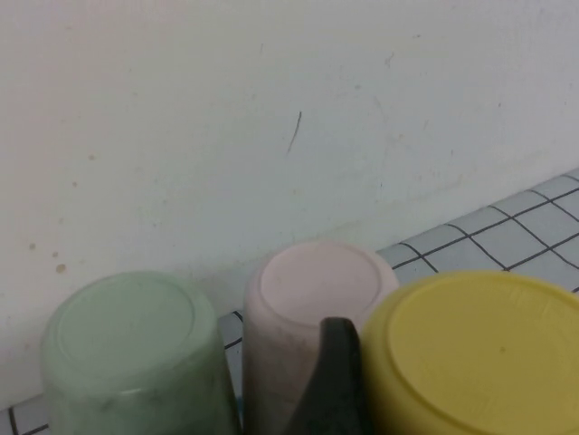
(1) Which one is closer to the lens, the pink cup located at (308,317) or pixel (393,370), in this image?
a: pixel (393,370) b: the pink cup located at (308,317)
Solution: a
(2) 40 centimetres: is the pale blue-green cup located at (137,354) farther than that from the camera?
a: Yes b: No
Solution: b
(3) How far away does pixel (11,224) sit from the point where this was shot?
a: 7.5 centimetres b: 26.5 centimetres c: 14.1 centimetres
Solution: b
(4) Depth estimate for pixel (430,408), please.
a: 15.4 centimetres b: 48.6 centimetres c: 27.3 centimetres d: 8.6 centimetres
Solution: d
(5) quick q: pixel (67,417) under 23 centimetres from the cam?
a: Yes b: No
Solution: a
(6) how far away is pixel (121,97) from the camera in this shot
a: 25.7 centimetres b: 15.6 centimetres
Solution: a
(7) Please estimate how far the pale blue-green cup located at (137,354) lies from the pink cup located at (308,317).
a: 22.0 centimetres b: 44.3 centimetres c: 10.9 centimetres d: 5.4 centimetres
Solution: d
